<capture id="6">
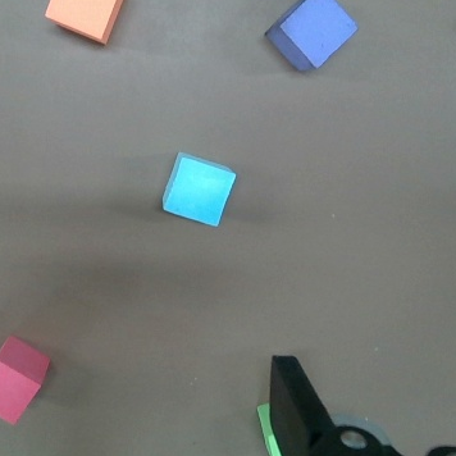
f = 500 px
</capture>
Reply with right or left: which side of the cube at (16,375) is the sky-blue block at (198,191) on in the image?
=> Right
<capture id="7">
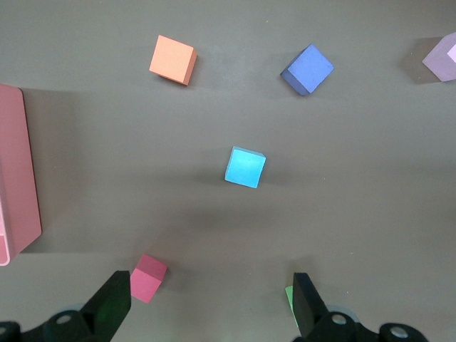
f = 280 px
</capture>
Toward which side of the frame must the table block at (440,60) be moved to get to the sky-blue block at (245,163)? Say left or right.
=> Left
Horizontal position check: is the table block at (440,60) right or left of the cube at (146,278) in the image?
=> Right
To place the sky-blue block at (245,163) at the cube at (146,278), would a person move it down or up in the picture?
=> Down
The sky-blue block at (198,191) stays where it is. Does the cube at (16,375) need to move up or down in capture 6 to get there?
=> Up
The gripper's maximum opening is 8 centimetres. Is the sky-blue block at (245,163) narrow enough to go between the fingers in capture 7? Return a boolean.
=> True
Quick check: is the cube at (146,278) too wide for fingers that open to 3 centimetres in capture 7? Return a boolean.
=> True
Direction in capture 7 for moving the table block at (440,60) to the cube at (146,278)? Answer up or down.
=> Down
